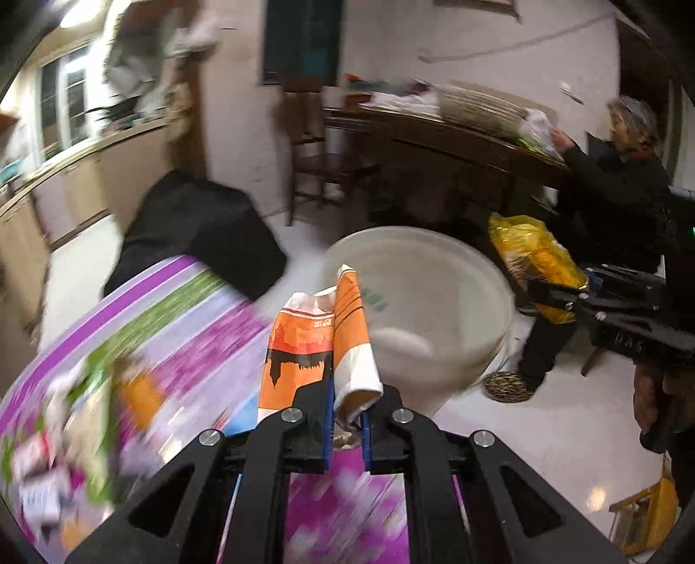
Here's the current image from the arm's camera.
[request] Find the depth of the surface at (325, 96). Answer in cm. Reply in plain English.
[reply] The surface at (325, 96) is at a depth of 151.9 cm.
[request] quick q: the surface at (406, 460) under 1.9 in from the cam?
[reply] No
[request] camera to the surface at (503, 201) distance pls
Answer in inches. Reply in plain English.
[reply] The camera sees the surface at (503, 201) at a depth of 57.4 in.
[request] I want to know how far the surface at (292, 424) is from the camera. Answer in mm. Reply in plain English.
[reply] The distance between the lens and the surface at (292, 424) is 75 mm.
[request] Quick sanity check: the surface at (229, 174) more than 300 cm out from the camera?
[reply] No
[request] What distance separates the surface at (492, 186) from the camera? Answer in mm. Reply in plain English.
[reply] From where the picture was taken, the surface at (492, 186) is about 1480 mm away.
